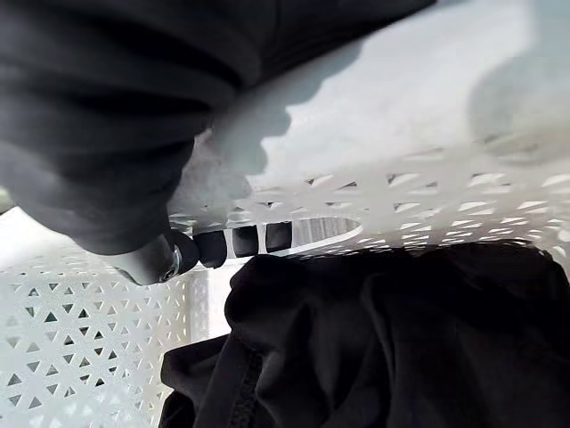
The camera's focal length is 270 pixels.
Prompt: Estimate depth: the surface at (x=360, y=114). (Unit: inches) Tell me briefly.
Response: The distance from the camera to the surface at (x=360, y=114) is 2.1 inches.

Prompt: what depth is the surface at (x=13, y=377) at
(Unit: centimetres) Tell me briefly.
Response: The z-distance from the camera to the surface at (x=13, y=377) is 16.0 centimetres.

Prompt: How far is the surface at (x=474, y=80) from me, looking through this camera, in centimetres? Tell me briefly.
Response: The surface at (x=474, y=80) lies at roughly 4.6 centimetres from the camera.

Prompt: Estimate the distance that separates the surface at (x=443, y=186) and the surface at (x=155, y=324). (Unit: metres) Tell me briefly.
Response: A string stretched from the surface at (x=443, y=186) to the surface at (x=155, y=324) would measure 0.255 metres.

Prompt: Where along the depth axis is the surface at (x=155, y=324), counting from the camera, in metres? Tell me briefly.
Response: Seen from the camera, the surface at (x=155, y=324) lies at a depth of 0.248 metres.

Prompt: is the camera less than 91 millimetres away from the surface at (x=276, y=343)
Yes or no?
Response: no

